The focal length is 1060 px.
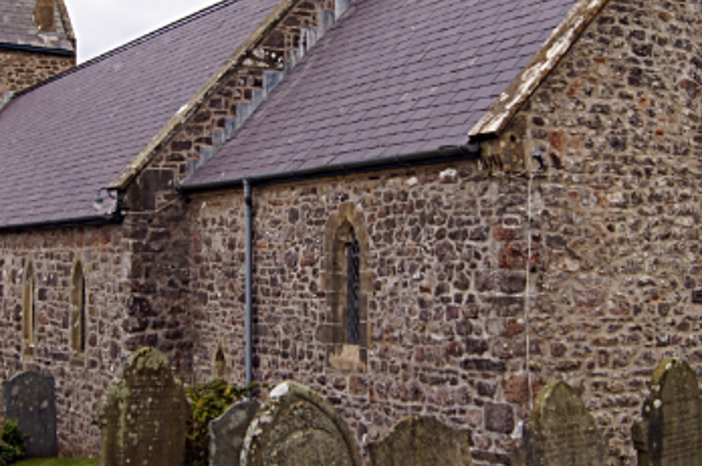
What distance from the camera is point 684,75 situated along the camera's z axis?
40.3 ft

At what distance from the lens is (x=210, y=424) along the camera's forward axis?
492 inches

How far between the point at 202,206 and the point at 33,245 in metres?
5.46

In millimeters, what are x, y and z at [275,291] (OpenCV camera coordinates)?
(-1018, 777, 14231)

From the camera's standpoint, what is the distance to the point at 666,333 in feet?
39.0

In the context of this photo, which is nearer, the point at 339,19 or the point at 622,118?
the point at 622,118

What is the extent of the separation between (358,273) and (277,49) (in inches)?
234

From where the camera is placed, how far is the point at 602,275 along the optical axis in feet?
37.3

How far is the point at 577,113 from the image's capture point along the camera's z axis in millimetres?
11302

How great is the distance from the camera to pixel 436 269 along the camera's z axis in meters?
11.5

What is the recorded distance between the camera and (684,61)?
12.3m

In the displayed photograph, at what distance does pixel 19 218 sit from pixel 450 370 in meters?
11.8

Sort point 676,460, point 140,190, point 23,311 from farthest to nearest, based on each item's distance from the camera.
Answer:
point 23,311, point 140,190, point 676,460

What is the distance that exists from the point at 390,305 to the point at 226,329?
4.03 m

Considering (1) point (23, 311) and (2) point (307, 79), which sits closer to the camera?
(2) point (307, 79)

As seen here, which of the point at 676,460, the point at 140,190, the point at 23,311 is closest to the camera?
the point at 676,460

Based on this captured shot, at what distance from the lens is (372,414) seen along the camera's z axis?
12.4 metres

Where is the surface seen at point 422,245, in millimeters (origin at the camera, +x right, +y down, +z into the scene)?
(770, 126, 11640)

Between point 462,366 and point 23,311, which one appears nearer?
point 462,366

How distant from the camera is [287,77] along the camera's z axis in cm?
1745

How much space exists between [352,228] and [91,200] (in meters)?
6.72

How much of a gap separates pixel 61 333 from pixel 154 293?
3.40 meters

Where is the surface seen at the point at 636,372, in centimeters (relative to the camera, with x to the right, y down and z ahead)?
(302, 147, 1158)
